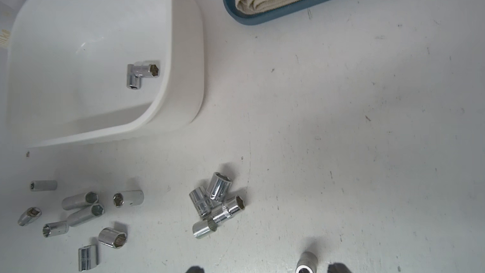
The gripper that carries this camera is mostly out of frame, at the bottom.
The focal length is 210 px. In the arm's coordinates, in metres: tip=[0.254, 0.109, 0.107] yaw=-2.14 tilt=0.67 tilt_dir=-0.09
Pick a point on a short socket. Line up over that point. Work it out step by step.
Short socket: pixel (112, 238)
Where the gripper would land: (291, 225)
Offset right in the picture ~ -0.193 m
Offset up in the picture ~ -0.026 m
Picture right, in the arm's axes = (cos(yaw), sin(yaw)) = (cos(-2.14), sin(-2.14)) = (-0.539, -0.842)
Picture up, in the arm's axes = (-sin(yaw), cos(yaw)) = (0.842, -0.539)
Move = offset right * picture right + offset up * picture up = -0.193 * (-0.539, -0.842) + (-0.026) * (0.842, -0.539) = (0.082, 0.177) m
New position = tip + move = (0.254, 0.109) + (0.082, 0.177) = (0.336, 0.286) m
Distance to move = sqrt(0.082**2 + 0.177**2) = 0.195 m
Lined up before moving (within 0.02 m)? 0.195 >= 0.02, so no
